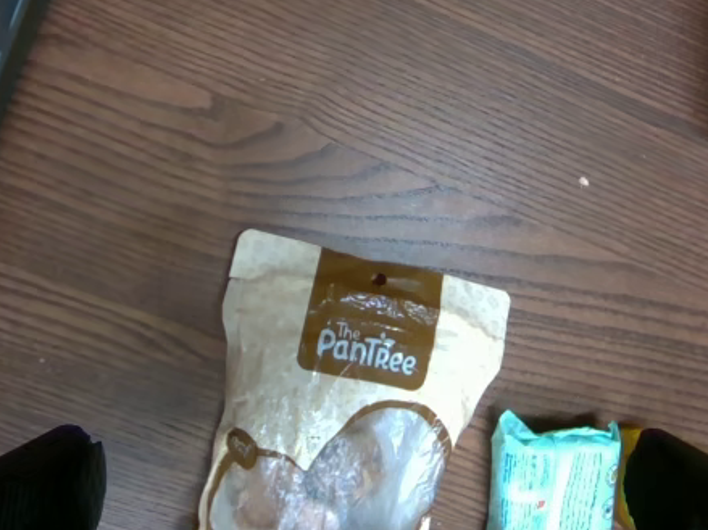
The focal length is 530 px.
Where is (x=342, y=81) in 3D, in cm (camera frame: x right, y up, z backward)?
(-0.6, 10.2, -29.1)

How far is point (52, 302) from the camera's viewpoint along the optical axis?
276 mm

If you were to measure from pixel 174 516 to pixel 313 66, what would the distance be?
263 mm

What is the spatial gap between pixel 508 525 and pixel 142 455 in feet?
0.68

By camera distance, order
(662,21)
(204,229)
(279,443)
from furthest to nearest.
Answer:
(662,21) → (204,229) → (279,443)

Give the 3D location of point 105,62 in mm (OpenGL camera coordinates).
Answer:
(-130, 107, -273)

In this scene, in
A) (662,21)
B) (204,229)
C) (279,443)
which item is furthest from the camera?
(662,21)

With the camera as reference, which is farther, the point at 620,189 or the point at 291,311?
the point at 620,189

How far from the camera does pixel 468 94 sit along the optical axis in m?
0.30

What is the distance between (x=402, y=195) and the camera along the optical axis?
29.8cm

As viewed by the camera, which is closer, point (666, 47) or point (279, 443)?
point (279, 443)

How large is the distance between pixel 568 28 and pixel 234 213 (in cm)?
22.1

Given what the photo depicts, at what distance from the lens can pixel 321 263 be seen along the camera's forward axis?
0.917 ft

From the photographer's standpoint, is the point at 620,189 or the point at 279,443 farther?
the point at 620,189

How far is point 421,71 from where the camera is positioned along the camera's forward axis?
296 mm

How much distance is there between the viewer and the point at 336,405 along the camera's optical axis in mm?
264

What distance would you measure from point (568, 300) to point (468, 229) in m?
0.08

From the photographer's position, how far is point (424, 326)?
27.9cm

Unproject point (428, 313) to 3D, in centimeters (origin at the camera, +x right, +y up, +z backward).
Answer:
(4.0, -2.6, -28.1)

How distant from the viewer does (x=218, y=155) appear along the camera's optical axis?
28.4cm

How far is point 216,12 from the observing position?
0.28m

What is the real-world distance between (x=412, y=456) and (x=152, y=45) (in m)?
0.26

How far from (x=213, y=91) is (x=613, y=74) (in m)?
0.23
